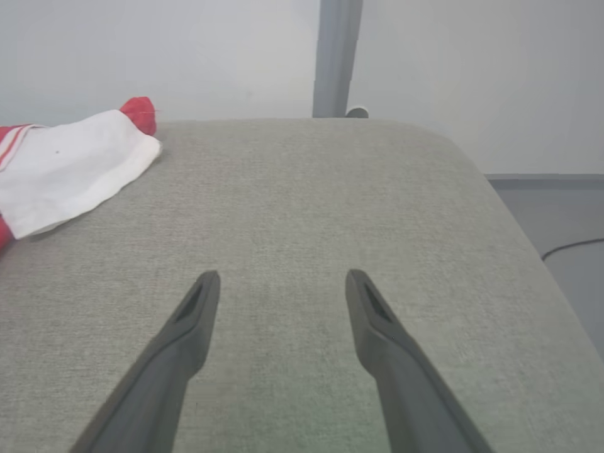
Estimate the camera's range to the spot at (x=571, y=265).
28.8 in

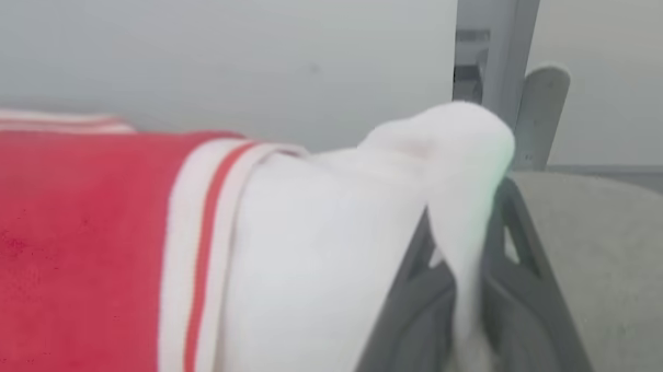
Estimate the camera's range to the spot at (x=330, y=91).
17.8 in

